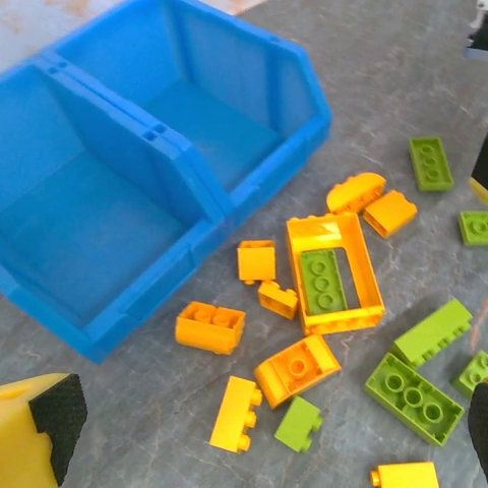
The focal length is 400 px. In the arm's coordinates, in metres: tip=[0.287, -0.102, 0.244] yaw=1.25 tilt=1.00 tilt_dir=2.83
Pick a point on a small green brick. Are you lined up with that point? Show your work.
Small green brick: at (483, 228)
Going straight down, the gripper lands at: (285, 457)
Gap right in the image ~ 0.187 m
Gap up in the image ~ 0.188 m
Image right, in the arm's axes = (cos(yaw), sin(yaw)) = (cos(1.25), sin(1.25)) = (0.315, 0.949)
Image up, in the arm's axes = (-sin(yaw), cos(yaw)) = (-0.949, 0.315)
Move = gap right * image right + gap up * image up = 0.187 * (0.315, 0.949) + 0.188 * (-0.949, 0.315) = (-0.120, 0.237) m
Target = tip + move = (0.287, -0.102) + (-0.120, 0.237) = (0.167, 0.135) m
Length of the move = sqrt((-0.120)**2 + 0.237**2) = 0.266 m
Lined up (within 0.02 m)? 0.266 >= 0.02, so no
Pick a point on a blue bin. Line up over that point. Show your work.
Blue bin: at (110, 160)
Going straight down, the gripper lands at: (285, 457)
Gap right in the image ~ -0.178 m
Gap up in the image ~ 0.274 m
Image right, in the arm's axes = (cos(yaw), sin(yaw)) = (cos(1.25), sin(1.25)) = (0.315, 0.949)
Image up, in the arm's axes = (-sin(yaw), cos(yaw)) = (-0.949, 0.315)
Move = gap right * image right + gap up * image up = -0.178 * (0.315, 0.949) + 0.274 * (-0.949, 0.315) = (-0.316, -0.083) m
Target = tip + move = (0.287, -0.102) + (-0.316, -0.083) = (-0.029, -0.185) m
Length of the move = sqrt((-0.316)**2 + (-0.083)**2) = 0.327 m
Already lined up (within 0.02 m)? 0.327 >= 0.02, so no
